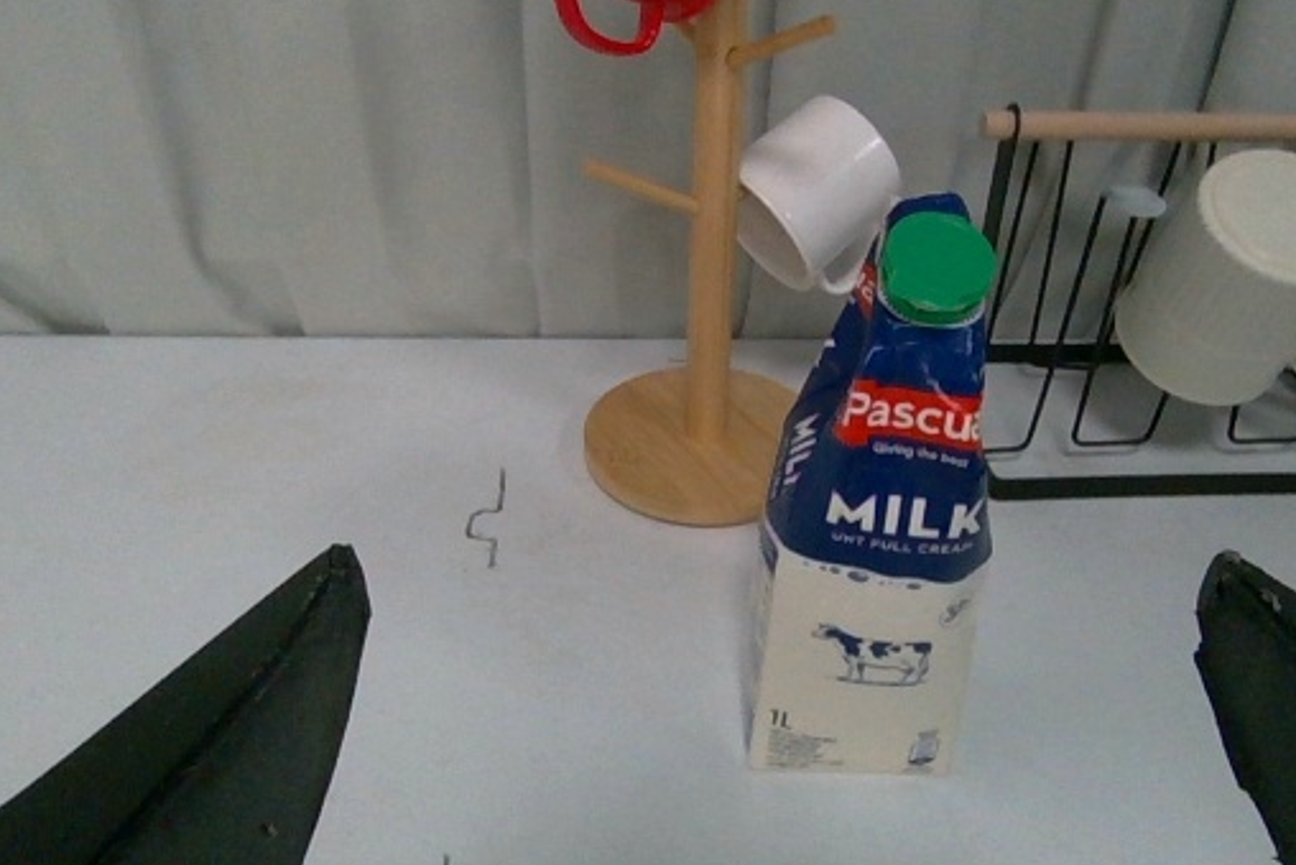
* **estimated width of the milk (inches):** 2.7
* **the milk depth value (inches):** 11.5
